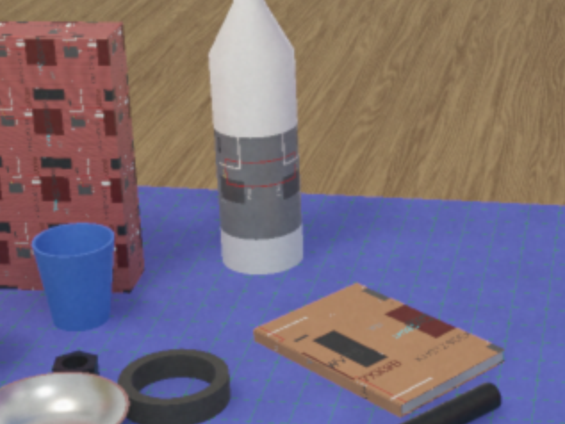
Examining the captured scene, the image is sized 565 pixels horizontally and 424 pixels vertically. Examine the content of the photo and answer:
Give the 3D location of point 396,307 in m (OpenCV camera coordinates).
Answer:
(0.112, 0.094, 1.430)

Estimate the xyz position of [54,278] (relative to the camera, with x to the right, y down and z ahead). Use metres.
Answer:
(-0.220, 0.064, 1.418)

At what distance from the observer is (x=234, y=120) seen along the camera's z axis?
147.9 cm

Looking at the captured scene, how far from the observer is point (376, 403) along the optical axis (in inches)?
50.68

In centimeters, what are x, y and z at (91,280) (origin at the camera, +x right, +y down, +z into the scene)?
(-18.5, 6.6, 142.1)

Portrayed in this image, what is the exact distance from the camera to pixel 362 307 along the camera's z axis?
1434 mm

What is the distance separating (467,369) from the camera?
1.313 meters

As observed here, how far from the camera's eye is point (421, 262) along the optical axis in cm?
154.9

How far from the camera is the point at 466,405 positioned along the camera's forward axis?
1.238m

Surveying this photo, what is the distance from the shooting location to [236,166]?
1500 millimetres

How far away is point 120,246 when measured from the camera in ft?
4.909

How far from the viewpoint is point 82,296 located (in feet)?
4.678
